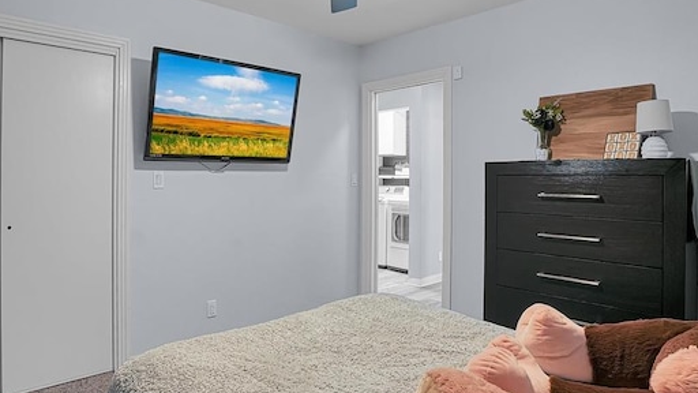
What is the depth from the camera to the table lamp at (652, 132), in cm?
239.3
